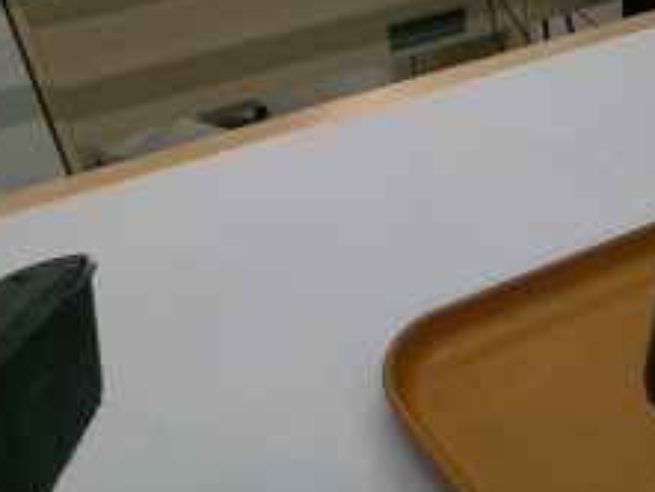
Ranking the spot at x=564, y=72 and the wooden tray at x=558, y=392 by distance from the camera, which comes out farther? It's the spot at x=564, y=72.
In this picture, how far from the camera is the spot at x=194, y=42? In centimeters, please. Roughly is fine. Its depth is about 133 centimeters.
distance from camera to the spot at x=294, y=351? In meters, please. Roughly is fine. Maybe 0.24 meters.
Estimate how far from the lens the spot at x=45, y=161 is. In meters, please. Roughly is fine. About 1.30 meters from the camera.
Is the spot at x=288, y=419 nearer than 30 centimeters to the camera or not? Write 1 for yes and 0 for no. 1
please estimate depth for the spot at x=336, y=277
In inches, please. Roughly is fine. It's 11 inches away.
